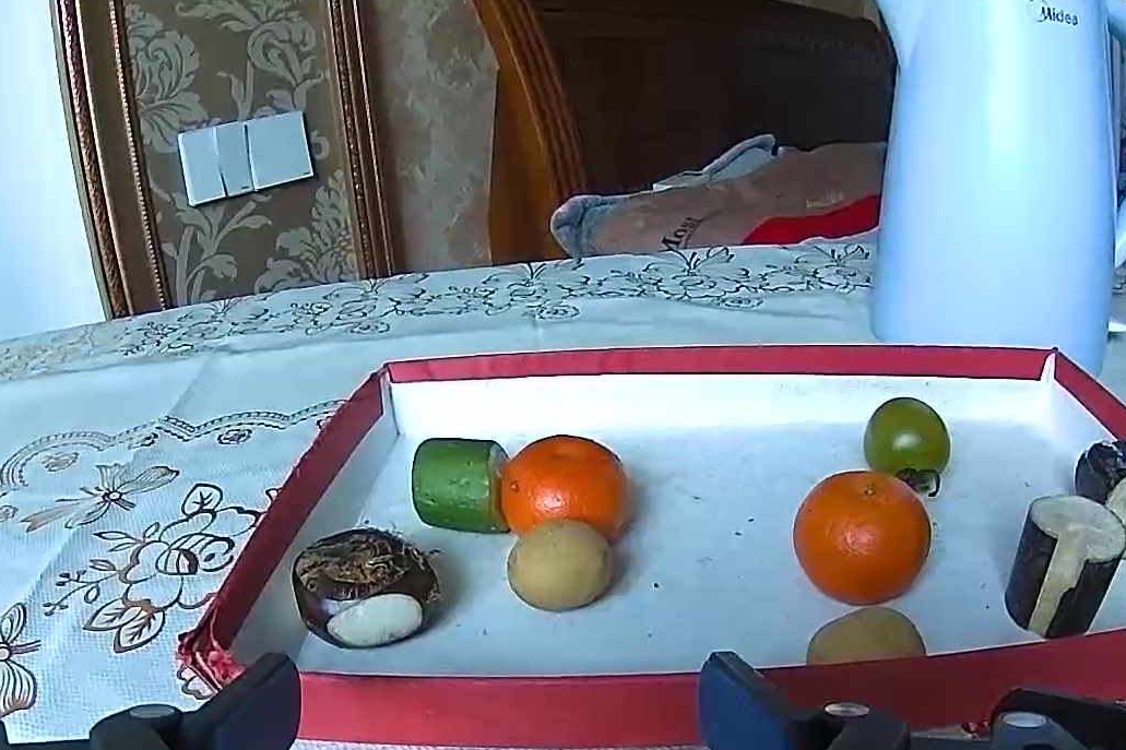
Considering only the image's vertical axis, the way the tray at [724, 437] lies from the tan round fruit at [560, 564] is up.
the orange at [864, 530] is the destination; in depth from the camera, the tray at [724, 437] goes closer
To reach the orange at [864, 530], the tan round fruit at [560, 564] would have to move horizontally in the image, toward the right.
